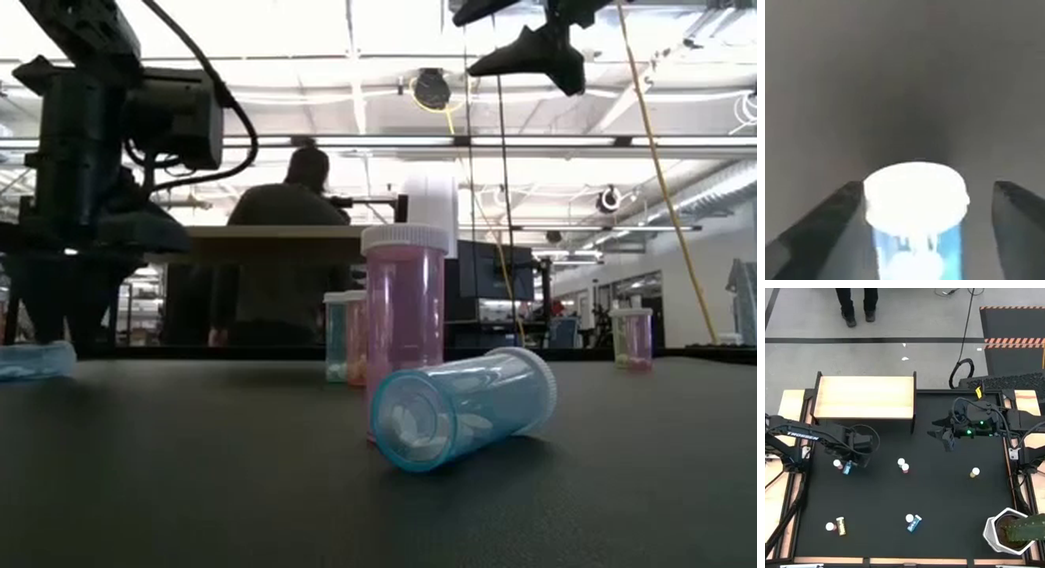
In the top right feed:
1. Please tell me the depth of the white cap at (918, 193) as seen from the camera.
10 cm from the camera.
2. Range to pixel (1004, 242)?
It's roughly 10 cm from the lens.
3. What's the range from the camera to pixel (817, 18)?
Depth: 12 cm.
4. Depth estimate for pixel (776, 36), please.
Approximately 12 cm.
5. Tell me how far into the scene pixel (938, 142) sits, measured from the camera.
Around 13 cm.
6. Depth ordering question: pixel (934, 8) in front of pixel (918, 211) relative to the camera?
No.
7. Looking at this photo, what's the depth of pixel (1034, 154)?
13 cm, roughly.
